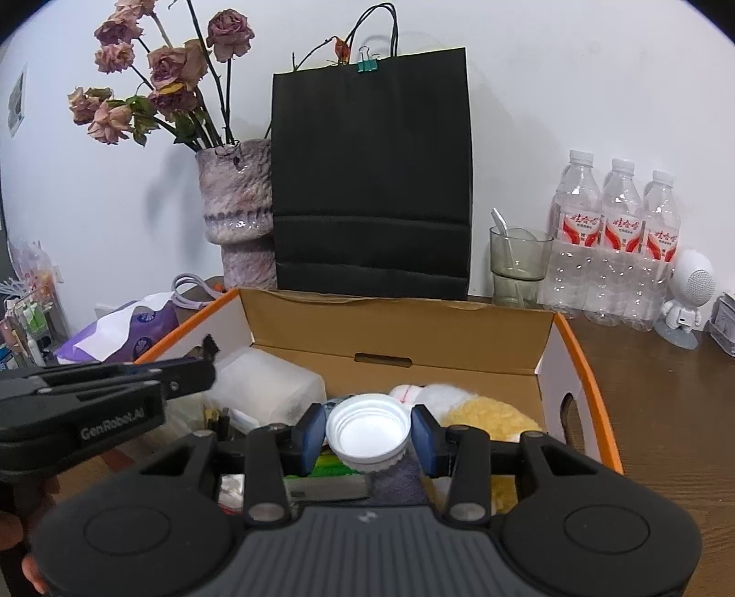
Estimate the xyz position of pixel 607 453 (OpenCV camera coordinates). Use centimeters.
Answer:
(12.5, 6.4, 13.9)

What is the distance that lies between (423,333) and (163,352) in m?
0.237

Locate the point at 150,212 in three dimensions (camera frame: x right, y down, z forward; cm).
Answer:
(-52.7, -28.7, 66.5)

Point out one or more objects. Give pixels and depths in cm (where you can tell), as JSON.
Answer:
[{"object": "white jar lid", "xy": [368, 430], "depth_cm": 12.9}, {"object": "yellow-and-white plush toy", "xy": [478, 409], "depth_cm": 14.8}, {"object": "glass", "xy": [517, 267]}]

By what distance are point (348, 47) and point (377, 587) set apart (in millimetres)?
520

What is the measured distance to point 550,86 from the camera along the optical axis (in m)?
0.319

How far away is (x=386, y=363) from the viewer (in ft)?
1.123

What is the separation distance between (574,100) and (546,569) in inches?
19.99

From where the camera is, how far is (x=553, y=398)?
248mm

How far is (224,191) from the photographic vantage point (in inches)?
16.69

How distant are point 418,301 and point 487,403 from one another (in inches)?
6.49

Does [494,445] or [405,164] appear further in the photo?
[405,164]

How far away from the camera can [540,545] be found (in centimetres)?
4.3

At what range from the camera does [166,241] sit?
68.6cm

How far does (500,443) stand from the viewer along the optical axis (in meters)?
0.091

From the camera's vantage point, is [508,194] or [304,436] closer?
[304,436]

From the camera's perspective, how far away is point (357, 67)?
1.045 ft

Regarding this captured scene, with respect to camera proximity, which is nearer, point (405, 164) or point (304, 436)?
point (304, 436)
